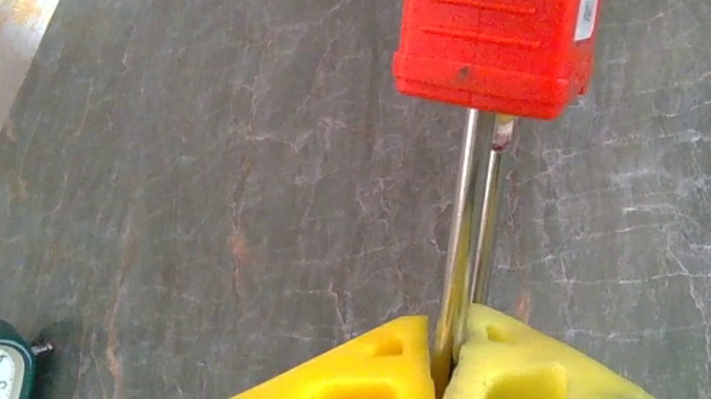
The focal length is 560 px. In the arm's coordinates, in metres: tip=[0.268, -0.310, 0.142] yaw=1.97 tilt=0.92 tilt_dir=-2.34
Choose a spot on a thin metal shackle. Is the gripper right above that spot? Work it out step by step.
Thin metal shackle: pixel (471, 219)
Where the gripper would land: (619, 347)
Error right in the image: about 0.016 m (measured parallel to the ground, though from here the point appears left of the landing spot)
Error up in the image: about 0.015 m
Image right, in the arm's axes = (cos(yaw), sin(yaw)) = (cos(1.97), sin(1.97)) = (-0.389, 0.921)
Image up, in the arm's axes = (-sin(yaw), cos(yaw)) = (-0.921, -0.389)
Move = error right * image right + error up * image up = 0.016 * (-0.389, 0.921) + 0.015 * (-0.921, -0.389) = (-0.020, 0.009) m
Goal = tip + move = (0.268, -0.310) + (-0.020, 0.009) = (0.248, -0.301) m
Length of the move = sqrt((-0.020)^2 + 0.009^2) = 0.022 m
Lined up (within 0.02 m)? 0.022 >= 0.02, so no
